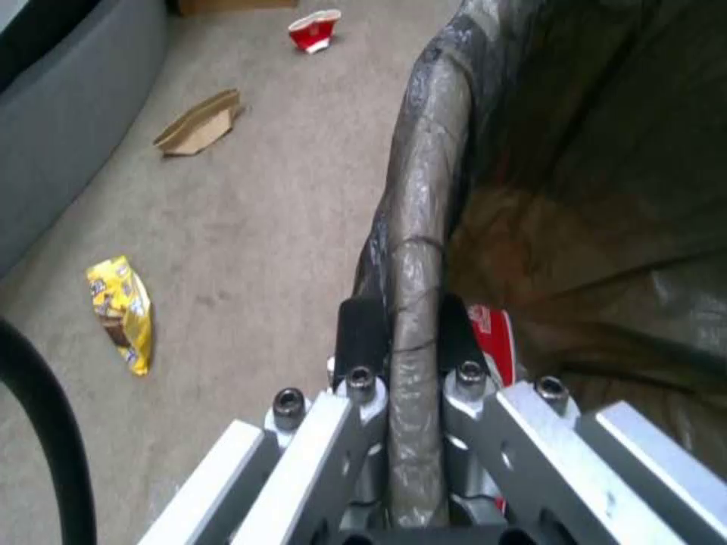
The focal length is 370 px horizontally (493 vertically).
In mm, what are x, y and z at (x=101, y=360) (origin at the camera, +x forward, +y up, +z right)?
(586, -102, -420)

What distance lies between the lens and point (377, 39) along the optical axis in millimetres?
1157

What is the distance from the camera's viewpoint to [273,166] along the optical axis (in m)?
0.84

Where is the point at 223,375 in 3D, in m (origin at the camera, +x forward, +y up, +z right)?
(0.570, -0.116, -0.216)

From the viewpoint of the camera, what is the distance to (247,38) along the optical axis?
1.18 m

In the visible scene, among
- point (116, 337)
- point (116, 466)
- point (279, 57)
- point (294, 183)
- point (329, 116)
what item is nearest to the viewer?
point (116, 466)

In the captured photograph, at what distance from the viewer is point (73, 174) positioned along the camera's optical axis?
763 mm

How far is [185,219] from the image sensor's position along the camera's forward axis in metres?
0.75

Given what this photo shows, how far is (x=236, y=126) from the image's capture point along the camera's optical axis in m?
0.92

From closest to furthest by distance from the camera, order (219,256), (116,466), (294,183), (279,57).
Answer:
(116,466)
(219,256)
(294,183)
(279,57)

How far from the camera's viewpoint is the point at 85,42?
774 millimetres

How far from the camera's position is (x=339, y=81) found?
1027 mm

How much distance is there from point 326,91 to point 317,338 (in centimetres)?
60.1

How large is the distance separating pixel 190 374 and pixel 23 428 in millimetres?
203

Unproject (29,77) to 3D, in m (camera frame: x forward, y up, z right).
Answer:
(0.667, 0.272, -0.609)

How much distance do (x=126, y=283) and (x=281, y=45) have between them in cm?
76.4

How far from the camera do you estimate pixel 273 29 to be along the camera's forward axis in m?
1.22

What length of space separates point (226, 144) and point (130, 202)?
229mm

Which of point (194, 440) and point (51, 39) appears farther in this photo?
point (51, 39)

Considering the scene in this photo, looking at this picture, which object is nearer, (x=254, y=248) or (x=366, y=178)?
(x=254, y=248)

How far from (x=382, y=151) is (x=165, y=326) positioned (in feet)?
1.72

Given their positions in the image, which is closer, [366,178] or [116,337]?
[116,337]

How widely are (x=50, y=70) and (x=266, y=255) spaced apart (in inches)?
19.37
